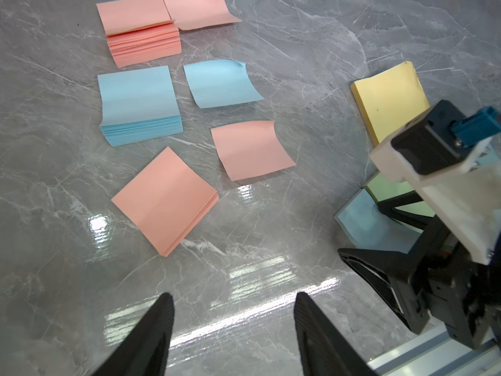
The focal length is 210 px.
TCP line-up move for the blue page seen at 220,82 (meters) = left by 0.018, up by 0.076
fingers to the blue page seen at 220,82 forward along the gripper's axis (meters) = 0.221
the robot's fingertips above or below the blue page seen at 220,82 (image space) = below
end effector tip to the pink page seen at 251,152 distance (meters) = 0.175
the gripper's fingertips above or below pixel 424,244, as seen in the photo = below
